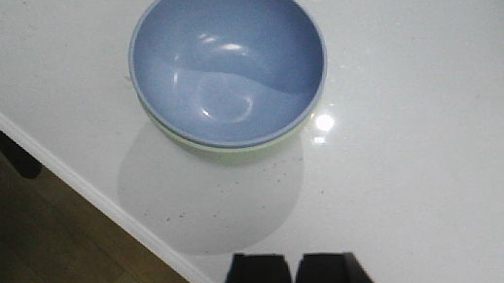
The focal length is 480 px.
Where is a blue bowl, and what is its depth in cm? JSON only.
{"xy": [226, 59], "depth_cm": 38.9}
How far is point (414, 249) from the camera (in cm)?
35.1
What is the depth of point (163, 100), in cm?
35.1
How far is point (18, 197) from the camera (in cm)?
112.7
